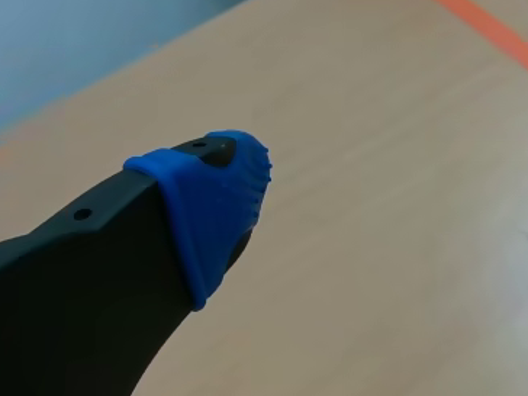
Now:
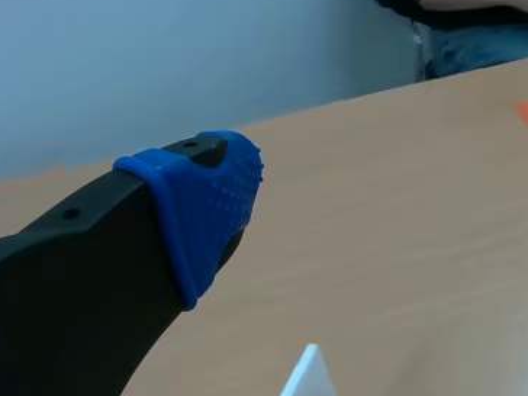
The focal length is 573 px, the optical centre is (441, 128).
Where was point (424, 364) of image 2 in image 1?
[368, 289]
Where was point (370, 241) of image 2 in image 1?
[275, 170]
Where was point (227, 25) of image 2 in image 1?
out of view
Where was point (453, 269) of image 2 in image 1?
[375, 172]
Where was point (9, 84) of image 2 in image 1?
out of view
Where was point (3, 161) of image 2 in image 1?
out of view
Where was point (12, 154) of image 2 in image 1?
out of view
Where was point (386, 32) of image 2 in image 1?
out of view
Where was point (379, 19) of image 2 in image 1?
out of view
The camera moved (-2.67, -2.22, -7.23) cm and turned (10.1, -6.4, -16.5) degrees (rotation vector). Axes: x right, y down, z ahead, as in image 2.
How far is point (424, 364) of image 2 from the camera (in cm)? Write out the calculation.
Same point in image 1: (368, 289)
Lens distortion: small
Corrected for the turn = (368, 289) rotated by (-10.1, 6.4, 16.5) degrees = (369, 380)
Shift in x = 369 − 424 = -55 px
Pixels from centre = 369 − 441 = -72 px
Depth = (focal length × move right − pixels from centre × move ahead) / shift = (573 × (-2.67) − (-72) × (-7.23)) / (-55) = (-1529.91 − 520.56) / (-55) = -2050.47 / (-55) = 37.3 cm
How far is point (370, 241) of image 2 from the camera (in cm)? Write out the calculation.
Same point in image 1: (275, 170)
Lens distortion: small
Corrected for the turn = (275, 170) rotated by (-10.1, 6.4, 16.5) degrees = (320, 230)
Shift in x = 320 − 370 = -50 px
Pixels from centre = 320 − 441 = -121 px
Depth = (focal length × move right − pixels from centre × move ahead) / shift = (573 × (-2.67) − (-121) × (-7.23)) / (-50) = (-1529.91 − 874.83) / (-50) = -2404.74 / (-50) = 48.1 cm
